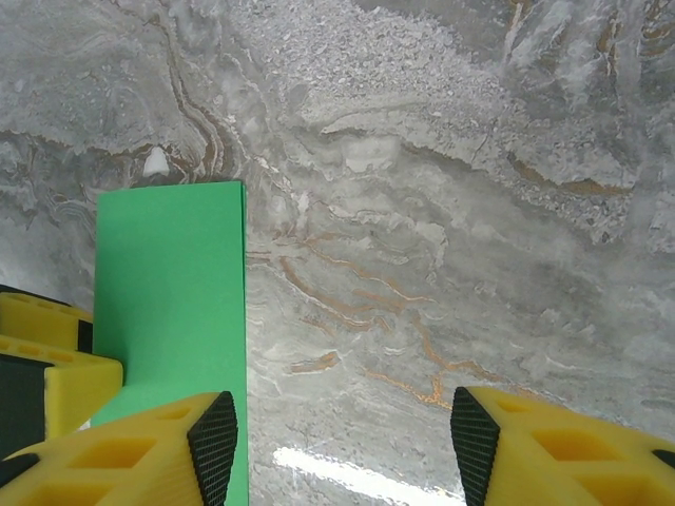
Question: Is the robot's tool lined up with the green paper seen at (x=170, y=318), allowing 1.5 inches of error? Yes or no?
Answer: no

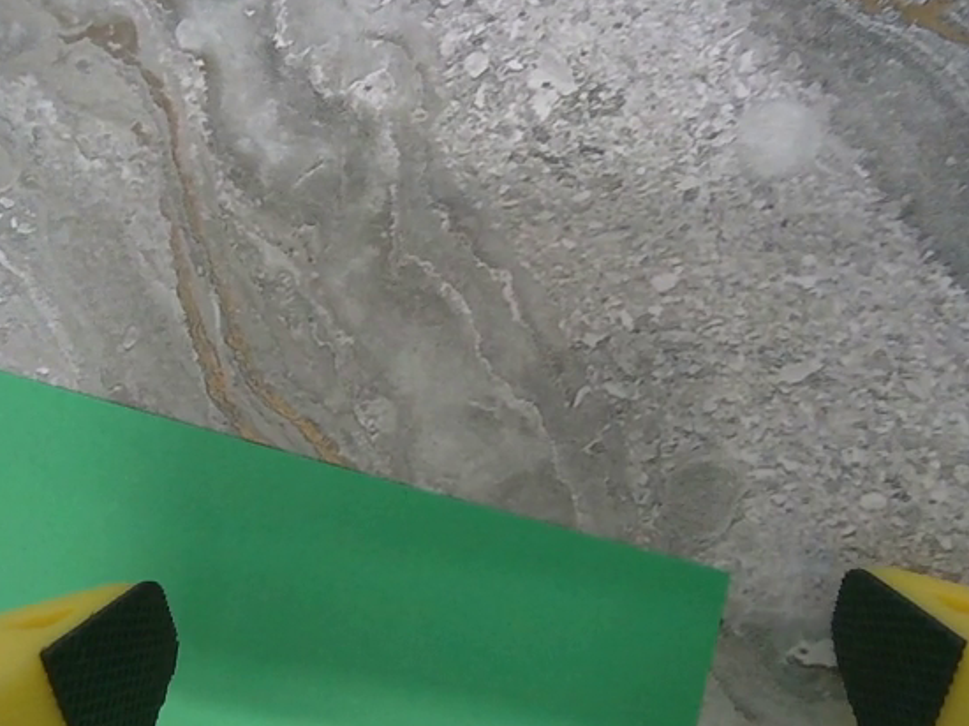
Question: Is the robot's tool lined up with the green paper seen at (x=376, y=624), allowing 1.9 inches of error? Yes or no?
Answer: yes

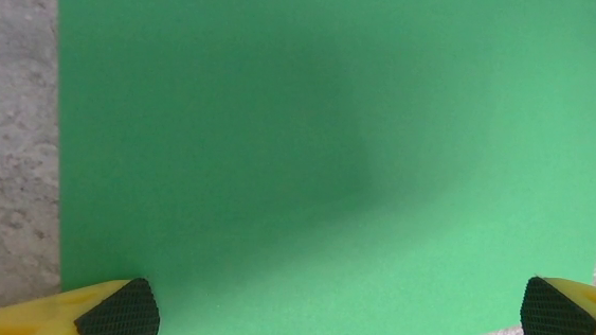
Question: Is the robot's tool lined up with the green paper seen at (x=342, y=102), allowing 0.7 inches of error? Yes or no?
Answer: no

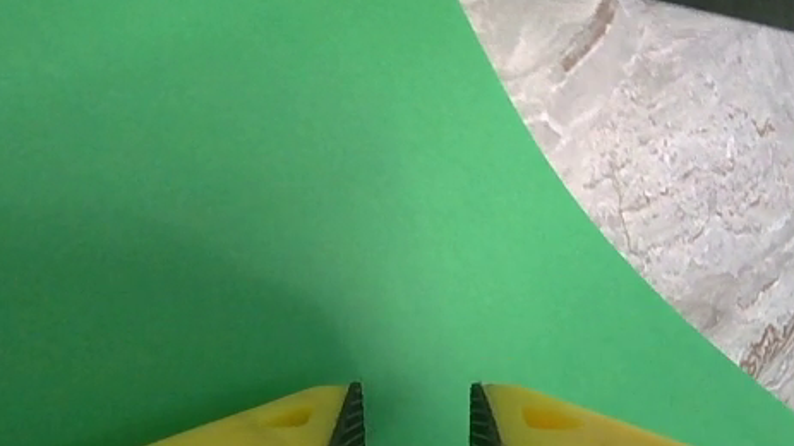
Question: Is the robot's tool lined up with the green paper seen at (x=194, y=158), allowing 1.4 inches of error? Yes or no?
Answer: no

